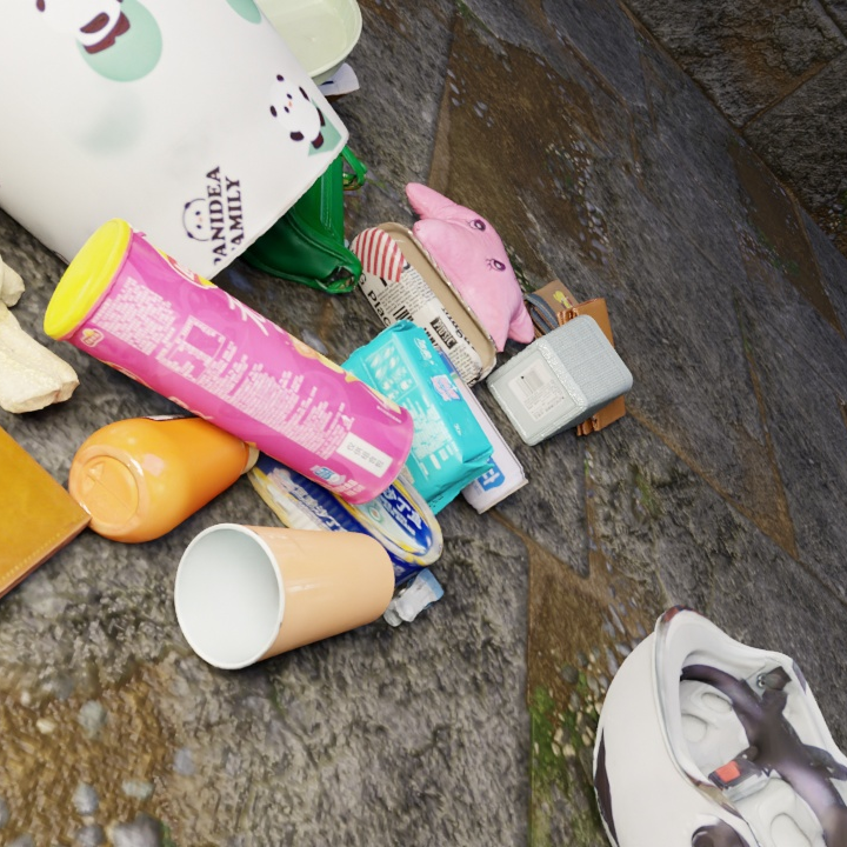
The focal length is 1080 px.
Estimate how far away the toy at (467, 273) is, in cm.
102.8
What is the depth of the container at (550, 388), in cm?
103.5
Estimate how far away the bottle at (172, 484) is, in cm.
63.1
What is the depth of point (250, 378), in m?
0.582
